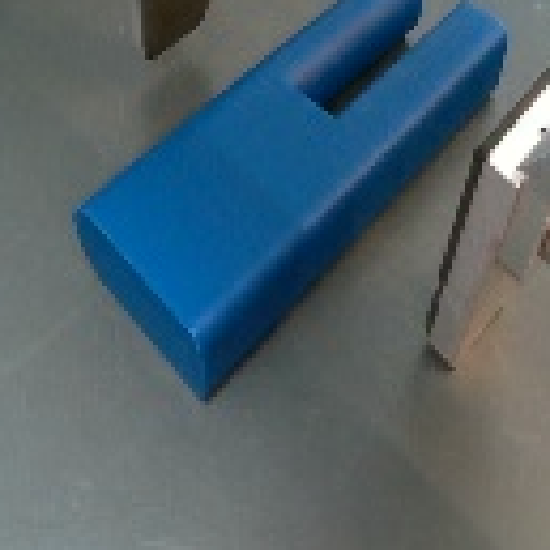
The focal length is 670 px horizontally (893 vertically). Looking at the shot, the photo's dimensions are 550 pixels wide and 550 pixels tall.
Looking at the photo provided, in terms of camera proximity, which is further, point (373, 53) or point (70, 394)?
point (373, 53)

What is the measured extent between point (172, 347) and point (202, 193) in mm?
24

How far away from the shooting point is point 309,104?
0.145 metres

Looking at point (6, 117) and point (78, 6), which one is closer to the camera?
point (6, 117)

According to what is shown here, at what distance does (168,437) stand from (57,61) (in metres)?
0.093

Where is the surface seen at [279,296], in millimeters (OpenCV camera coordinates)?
(1, 3, 126)

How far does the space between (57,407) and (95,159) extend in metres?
0.052

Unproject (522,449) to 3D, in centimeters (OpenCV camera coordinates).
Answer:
(4.4, 2.4, 12.1)

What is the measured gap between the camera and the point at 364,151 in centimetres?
13.7

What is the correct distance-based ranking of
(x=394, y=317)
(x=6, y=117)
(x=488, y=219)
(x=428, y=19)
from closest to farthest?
(x=488, y=219) → (x=394, y=317) → (x=6, y=117) → (x=428, y=19)

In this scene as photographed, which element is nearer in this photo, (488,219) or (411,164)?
(488,219)

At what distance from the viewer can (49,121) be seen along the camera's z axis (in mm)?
164

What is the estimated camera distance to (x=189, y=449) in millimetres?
119

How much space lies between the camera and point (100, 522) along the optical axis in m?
0.112

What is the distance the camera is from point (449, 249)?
0.416 feet

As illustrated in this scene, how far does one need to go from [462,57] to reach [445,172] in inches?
0.78

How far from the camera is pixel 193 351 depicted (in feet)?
0.381

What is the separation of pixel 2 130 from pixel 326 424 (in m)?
0.098

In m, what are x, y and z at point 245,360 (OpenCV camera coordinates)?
(-0.006, 0.012, 0.129)

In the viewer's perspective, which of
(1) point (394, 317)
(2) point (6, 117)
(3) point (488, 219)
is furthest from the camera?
(2) point (6, 117)

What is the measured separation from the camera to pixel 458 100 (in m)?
0.153

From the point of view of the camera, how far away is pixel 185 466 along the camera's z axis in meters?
0.117

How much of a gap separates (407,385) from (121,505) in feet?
0.180
